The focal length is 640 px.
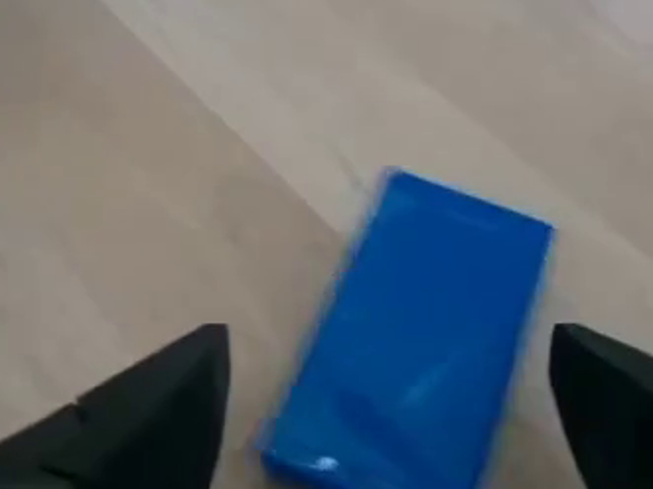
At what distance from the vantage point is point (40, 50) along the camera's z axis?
0.569ft

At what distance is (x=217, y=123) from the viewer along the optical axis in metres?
0.16

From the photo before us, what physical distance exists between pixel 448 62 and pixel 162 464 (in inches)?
5.13

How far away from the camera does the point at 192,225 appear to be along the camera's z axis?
14.4 cm

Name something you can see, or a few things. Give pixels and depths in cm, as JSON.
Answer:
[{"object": "blue block", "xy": [417, 351], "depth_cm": 11.1}]

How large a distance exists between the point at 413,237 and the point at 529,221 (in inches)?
0.91

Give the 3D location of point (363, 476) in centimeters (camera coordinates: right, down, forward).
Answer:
(0.6, 3.6, 10.0)

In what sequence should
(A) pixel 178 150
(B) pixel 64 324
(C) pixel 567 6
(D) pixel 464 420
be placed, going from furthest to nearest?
(C) pixel 567 6 → (A) pixel 178 150 → (B) pixel 64 324 → (D) pixel 464 420

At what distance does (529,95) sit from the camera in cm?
16.3

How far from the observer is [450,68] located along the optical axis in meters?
0.17

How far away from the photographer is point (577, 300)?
0.13 meters

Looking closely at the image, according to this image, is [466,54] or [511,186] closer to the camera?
[511,186]

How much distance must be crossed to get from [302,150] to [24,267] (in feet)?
0.22

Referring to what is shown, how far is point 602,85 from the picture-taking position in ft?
0.54

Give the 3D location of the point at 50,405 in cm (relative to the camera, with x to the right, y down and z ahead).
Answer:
(-5.3, 3.1, 12.3)

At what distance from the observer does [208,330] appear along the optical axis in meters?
0.10

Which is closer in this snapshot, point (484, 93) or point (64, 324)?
point (64, 324)

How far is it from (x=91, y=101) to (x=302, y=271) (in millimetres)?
74
